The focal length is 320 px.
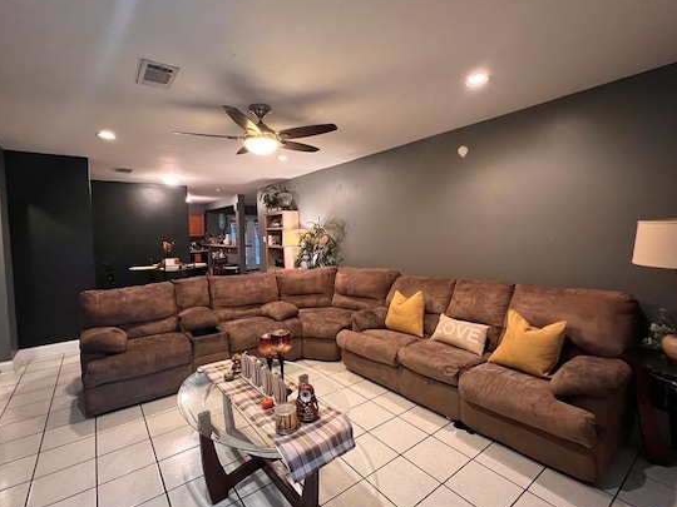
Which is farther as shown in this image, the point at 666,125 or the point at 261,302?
the point at 261,302

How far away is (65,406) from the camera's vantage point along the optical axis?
2964mm

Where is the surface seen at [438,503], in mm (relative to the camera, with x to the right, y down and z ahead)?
(549, 1382, 1846)

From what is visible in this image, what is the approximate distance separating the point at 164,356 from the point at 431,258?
118 inches

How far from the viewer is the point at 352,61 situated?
6.79 feet

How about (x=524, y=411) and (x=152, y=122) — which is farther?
(x=152, y=122)

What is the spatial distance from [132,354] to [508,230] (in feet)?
12.1

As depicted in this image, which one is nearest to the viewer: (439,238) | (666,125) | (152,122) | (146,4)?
(146,4)

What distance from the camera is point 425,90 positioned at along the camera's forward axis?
253cm

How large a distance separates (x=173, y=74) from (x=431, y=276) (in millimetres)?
3222

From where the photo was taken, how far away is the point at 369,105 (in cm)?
280

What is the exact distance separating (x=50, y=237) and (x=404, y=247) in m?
4.59

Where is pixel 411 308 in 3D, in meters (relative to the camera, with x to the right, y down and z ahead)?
(0.75, 0.56, 3.36)

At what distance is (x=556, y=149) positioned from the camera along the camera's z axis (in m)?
2.81

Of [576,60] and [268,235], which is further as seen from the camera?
[268,235]

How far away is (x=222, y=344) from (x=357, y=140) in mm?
2761

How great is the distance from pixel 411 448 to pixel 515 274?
1.89 m

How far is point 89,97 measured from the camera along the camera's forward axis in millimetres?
2464

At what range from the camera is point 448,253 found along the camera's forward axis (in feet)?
12.3

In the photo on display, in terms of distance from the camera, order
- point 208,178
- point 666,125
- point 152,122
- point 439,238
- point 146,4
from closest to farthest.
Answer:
point 146,4
point 666,125
point 152,122
point 439,238
point 208,178

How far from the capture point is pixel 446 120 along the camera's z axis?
3268mm

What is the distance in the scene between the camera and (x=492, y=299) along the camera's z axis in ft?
9.71

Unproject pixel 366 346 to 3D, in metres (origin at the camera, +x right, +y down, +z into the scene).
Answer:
(0.27, 0.89, 3.16)
